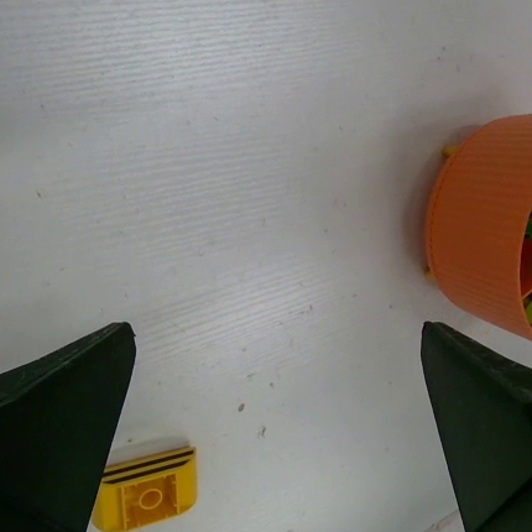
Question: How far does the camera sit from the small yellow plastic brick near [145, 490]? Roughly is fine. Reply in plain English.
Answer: The estimated depth of the small yellow plastic brick near [145, 490] from the camera is 27 cm.

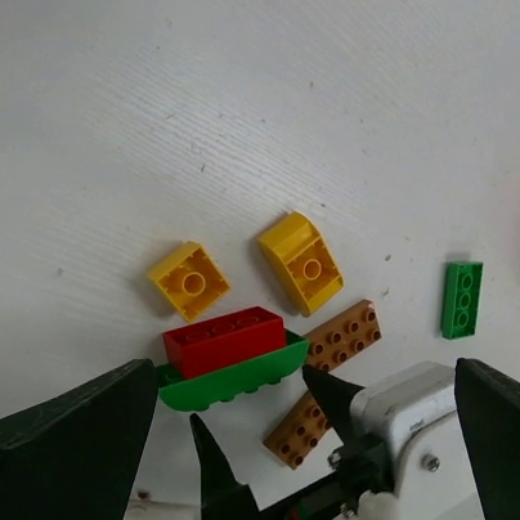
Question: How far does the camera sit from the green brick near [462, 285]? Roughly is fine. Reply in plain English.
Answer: The estimated depth of the green brick near [462, 285] from the camera is 42 cm.

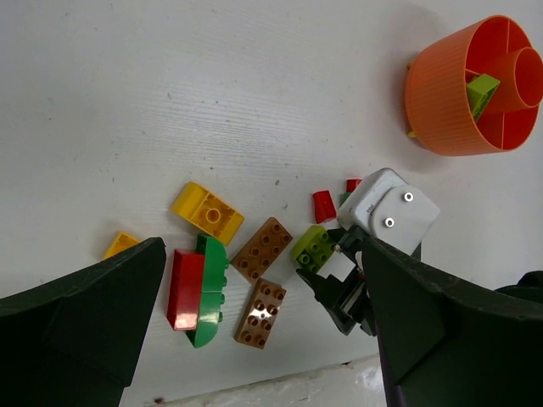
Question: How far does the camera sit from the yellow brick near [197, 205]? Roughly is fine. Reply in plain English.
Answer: The estimated depth of the yellow brick near [197, 205] from the camera is 29 cm.

